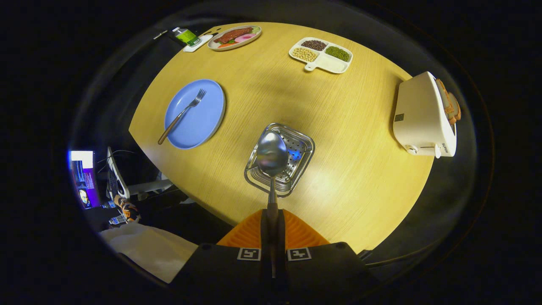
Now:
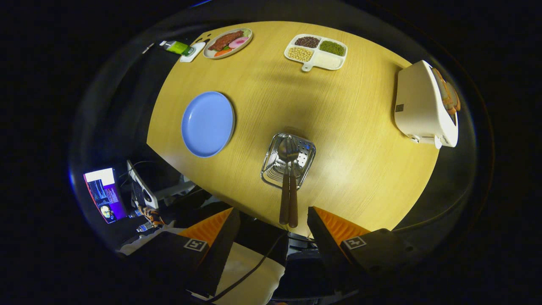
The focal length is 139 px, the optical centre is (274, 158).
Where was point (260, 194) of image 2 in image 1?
[241, 198]
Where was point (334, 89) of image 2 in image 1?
[335, 92]
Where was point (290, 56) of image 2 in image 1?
[294, 55]
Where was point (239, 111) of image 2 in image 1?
[230, 103]
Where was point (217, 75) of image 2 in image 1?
[216, 65]
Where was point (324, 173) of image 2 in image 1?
[316, 180]
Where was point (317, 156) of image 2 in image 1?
[311, 160]
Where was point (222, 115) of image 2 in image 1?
[212, 104]
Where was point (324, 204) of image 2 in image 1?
[312, 216]
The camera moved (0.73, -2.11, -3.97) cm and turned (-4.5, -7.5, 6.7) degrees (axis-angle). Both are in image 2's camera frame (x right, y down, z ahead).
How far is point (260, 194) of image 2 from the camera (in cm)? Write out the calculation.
In image 1: (241, 198)
Lens distortion: too large to triangulate
Estimated depth ~ 35.2 cm
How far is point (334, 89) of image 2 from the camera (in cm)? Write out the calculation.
In image 1: (335, 92)
Lens distortion: too large to triangulate
Estimated depth ~ 26.7 cm
